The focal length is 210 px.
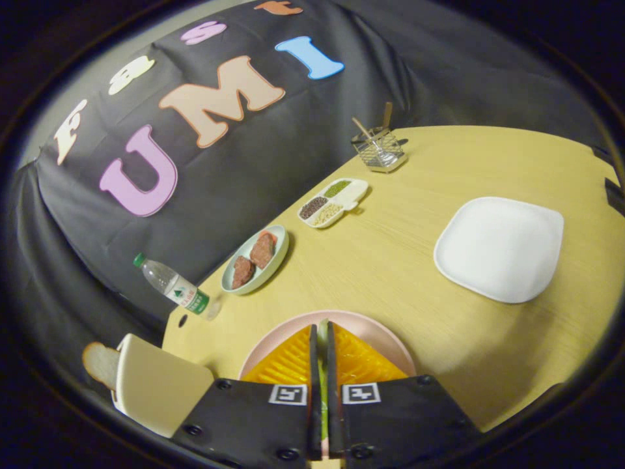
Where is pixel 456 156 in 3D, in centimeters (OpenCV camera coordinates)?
(29.1, -19.0, 34.0)

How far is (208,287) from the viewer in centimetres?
57.7

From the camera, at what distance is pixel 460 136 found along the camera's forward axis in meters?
0.389

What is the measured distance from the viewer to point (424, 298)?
0.609 feet

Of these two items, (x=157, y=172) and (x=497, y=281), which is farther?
(x=157, y=172)

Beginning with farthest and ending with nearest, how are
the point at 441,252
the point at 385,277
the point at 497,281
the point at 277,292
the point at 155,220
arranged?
the point at 155,220 > the point at 277,292 > the point at 385,277 > the point at 441,252 > the point at 497,281

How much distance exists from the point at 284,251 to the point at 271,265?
0.044m

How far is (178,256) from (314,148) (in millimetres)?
689

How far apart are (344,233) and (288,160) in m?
0.469

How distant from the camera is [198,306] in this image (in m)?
0.391

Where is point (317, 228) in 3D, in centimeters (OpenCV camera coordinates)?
(1.0, -1.4, 45.3)

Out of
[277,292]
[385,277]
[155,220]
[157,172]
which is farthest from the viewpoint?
[155,220]

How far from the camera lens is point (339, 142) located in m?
0.733

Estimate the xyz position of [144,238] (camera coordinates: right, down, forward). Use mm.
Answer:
(-644, 9, 627)

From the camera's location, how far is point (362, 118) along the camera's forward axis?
0.695m

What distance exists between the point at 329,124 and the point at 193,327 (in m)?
0.863

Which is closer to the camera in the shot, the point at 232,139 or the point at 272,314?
the point at 272,314

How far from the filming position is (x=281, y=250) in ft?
1.341

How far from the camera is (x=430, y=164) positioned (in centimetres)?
38.0

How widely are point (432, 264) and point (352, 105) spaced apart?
764mm

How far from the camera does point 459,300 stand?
156 mm

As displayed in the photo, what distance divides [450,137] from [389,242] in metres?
0.411
